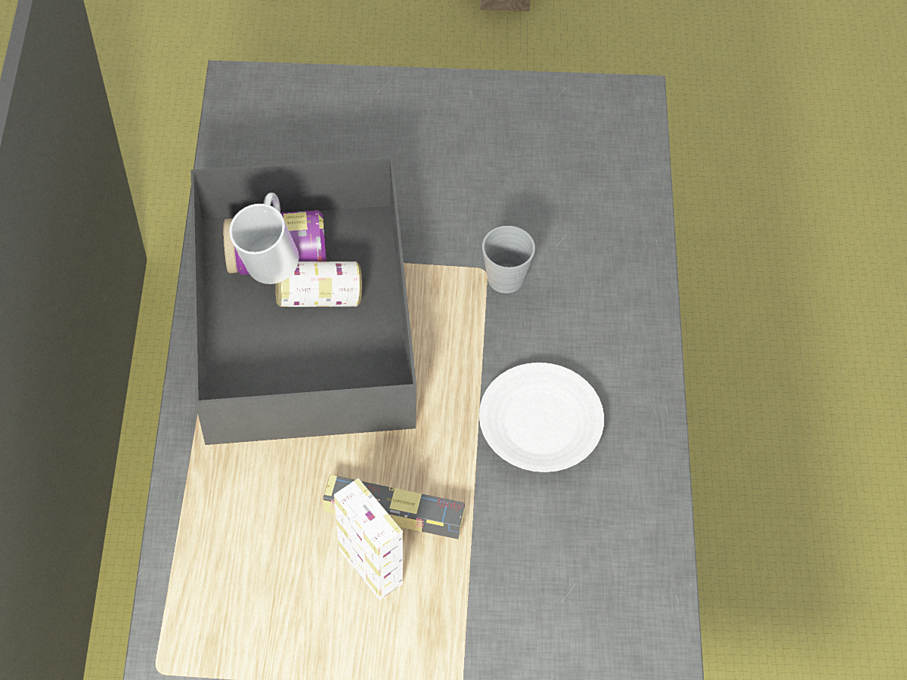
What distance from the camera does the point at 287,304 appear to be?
2.302 m

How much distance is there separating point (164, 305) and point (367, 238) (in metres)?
0.784

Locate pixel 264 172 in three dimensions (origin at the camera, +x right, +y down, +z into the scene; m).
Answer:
(-0.283, -0.250, 2.352)

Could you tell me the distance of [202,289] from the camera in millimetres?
2342

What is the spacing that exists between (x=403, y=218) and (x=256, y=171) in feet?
0.806

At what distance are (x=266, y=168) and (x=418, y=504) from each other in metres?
0.570

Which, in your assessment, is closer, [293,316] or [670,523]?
[670,523]

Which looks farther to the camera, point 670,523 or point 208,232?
point 208,232

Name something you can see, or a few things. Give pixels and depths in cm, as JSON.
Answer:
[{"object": "box", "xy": [407, 508], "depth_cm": 213.6}, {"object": "cup", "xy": [507, 258], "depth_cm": 239.1}]

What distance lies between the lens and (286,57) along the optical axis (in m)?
3.415

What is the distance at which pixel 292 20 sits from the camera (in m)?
3.472

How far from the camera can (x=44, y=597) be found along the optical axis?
238.4cm

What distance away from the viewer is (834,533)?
284.8 centimetres

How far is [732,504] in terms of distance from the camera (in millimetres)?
2873

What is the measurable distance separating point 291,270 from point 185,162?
1.065m

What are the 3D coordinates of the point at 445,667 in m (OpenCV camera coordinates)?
(-0.010, 0.430, 2.064)

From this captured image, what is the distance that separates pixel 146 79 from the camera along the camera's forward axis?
337.1cm

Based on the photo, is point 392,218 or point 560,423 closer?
point 560,423
